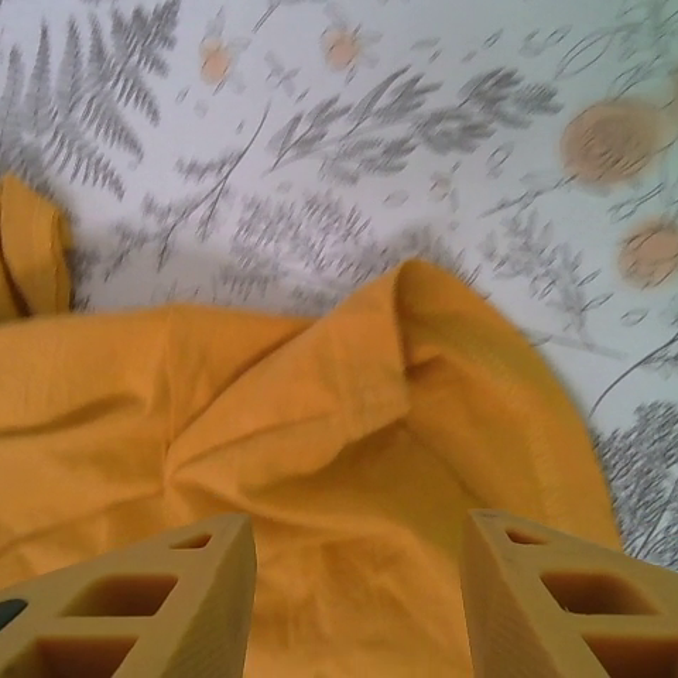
The left/right displacement of the folded hem ridge located at x=396, y=325 relative to the tool tip is 1.3 centimeters right.
The forward distance from the fingertips along the gripper's axis to the folded hem ridge located at x=396, y=325 is 9.7 centimeters.
